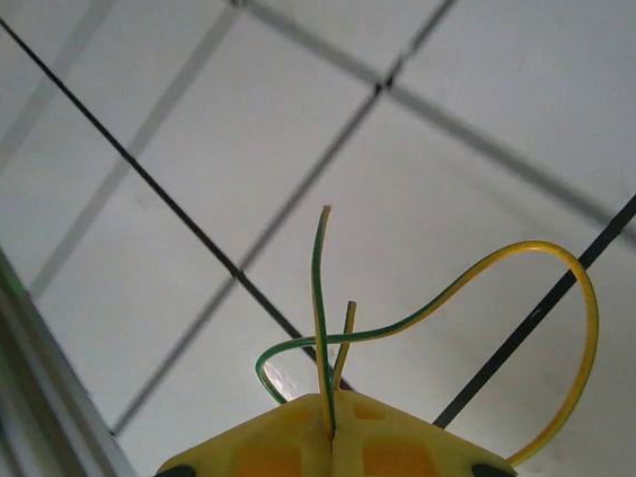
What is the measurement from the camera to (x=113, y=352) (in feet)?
0.703

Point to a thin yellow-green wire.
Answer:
[535, 246]

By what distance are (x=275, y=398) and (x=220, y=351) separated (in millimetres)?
34

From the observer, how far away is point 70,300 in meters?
0.235

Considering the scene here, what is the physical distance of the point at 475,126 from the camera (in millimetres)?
165

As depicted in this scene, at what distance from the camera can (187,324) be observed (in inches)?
7.85

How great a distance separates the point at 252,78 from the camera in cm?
21.6

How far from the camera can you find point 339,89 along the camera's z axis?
0.194 metres

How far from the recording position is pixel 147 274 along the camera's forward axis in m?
0.217

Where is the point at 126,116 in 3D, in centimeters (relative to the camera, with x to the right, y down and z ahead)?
(-10.6, -6.8, 24.9)

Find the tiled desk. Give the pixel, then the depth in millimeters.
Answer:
(501, 80), 165 millimeters

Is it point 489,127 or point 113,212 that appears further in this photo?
point 113,212

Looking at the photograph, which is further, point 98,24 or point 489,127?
point 98,24

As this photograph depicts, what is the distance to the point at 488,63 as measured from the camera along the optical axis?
169 mm

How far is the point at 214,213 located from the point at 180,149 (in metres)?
0.043

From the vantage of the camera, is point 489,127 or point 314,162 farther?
point 314,162

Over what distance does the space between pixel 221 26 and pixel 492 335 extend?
19.8 cm

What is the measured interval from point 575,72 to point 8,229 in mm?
308

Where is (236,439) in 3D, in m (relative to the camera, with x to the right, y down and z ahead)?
(-0.013, 0.032, 0.071)
